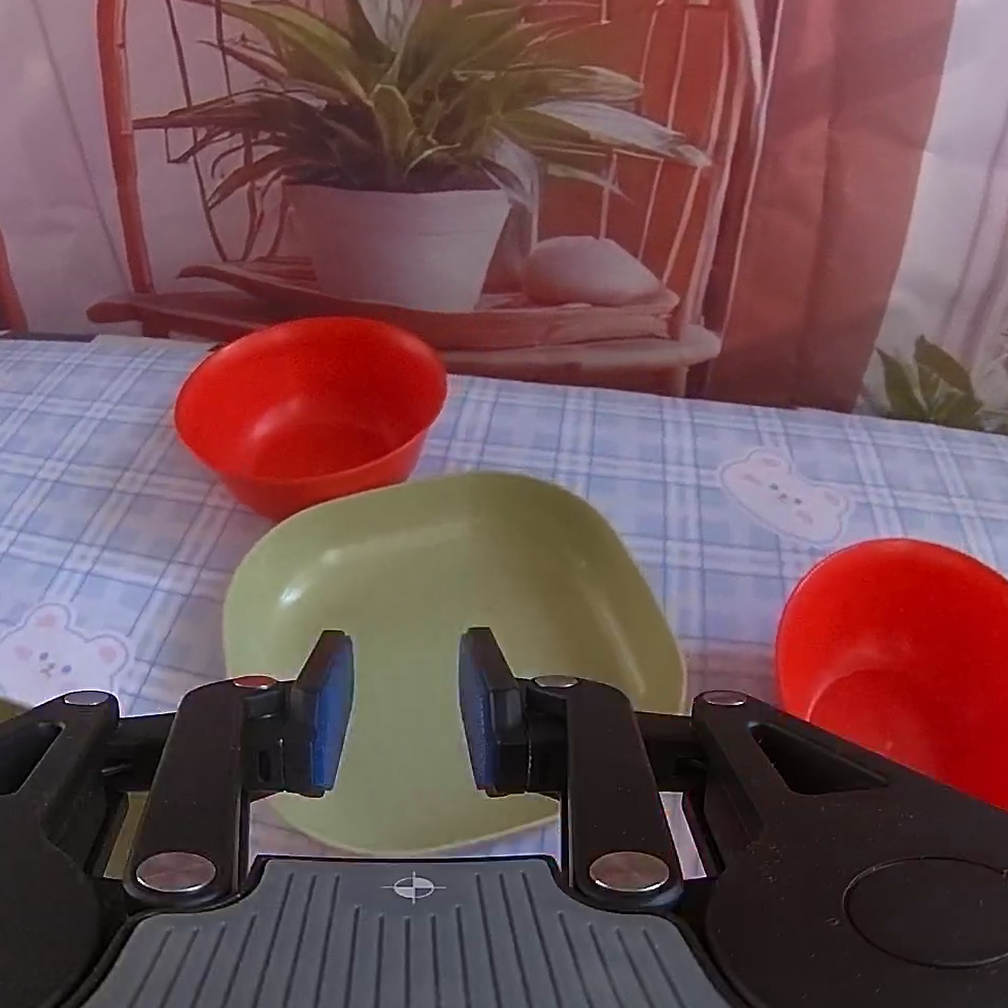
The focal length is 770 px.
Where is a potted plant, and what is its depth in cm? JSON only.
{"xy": [408, 120], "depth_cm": 42.6}
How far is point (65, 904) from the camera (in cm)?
4.9
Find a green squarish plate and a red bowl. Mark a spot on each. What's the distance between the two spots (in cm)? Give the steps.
Green squarish plate: pixel (402, 566), depth ≈ 30.0 cm
Red bowl: pixel (305, 412), depth ≈ 37.6 cm
Gap across the image ≈ 8.1 cm
Depth gap = 37.6 - 30.0 = 7.6 cm
Distance = √(gap across the image² + depth gap²) = √(8.1² + 7.6²) = 11.1 cm
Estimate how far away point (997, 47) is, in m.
0.30
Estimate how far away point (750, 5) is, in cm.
33.4
